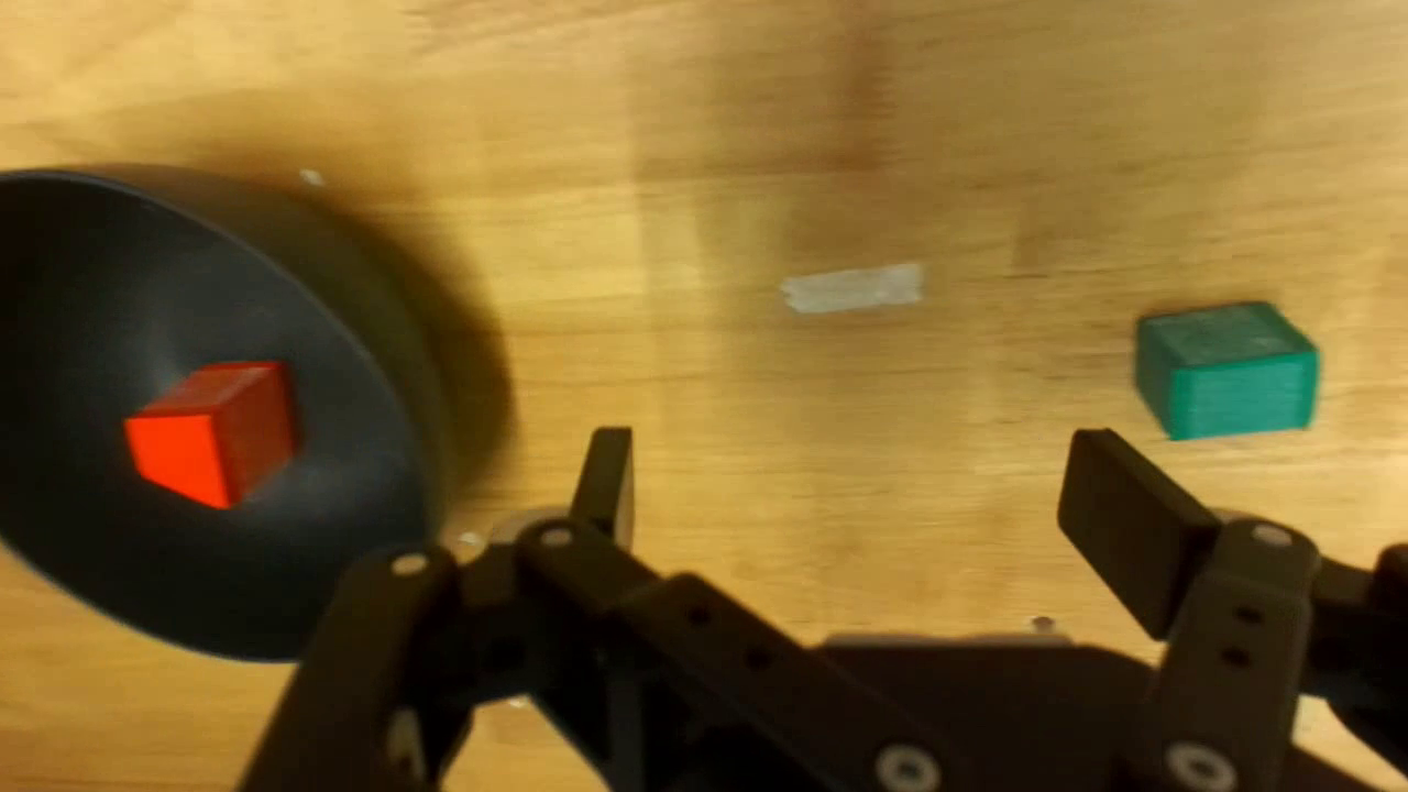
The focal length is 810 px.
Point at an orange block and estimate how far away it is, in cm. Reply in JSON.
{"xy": [209, 429], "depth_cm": 25.7}
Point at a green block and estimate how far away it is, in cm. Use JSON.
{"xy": [1231, 374], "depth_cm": 20.9}
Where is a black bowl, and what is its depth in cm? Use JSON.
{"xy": [364, 439], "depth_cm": 29.9}
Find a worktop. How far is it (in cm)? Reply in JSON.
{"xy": [835, 144], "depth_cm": 22.8}
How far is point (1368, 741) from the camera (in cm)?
11.2
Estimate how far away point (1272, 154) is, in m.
0.21
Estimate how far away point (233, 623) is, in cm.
28.6
